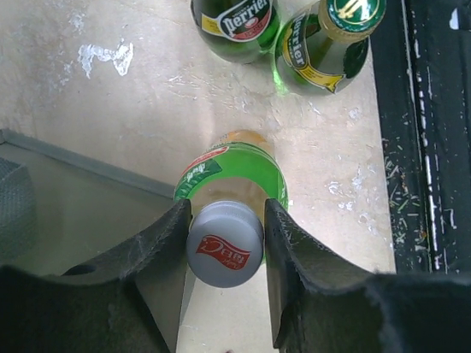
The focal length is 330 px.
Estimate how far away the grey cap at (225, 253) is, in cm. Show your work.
Physical size ≈ 3.2 cm
Edges: (225, 201), (225, 287)
Size in the image = 287 - 201 = 86 px
Depth = focal length × physical size / size in the image = 330 × 3.2 / 86 = 12.3 cm
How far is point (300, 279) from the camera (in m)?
0.063
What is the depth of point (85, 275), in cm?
6.6
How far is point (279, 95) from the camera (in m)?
0.332
